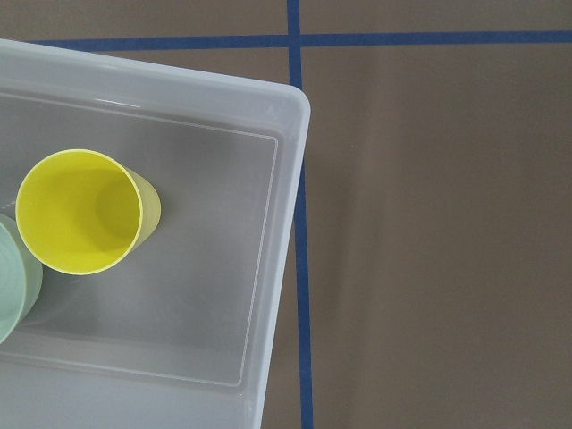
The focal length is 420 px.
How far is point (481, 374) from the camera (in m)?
0.35
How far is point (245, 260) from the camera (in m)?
0.34
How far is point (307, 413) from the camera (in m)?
0.35
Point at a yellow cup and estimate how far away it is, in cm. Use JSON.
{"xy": [86, 210], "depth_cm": 32.0}
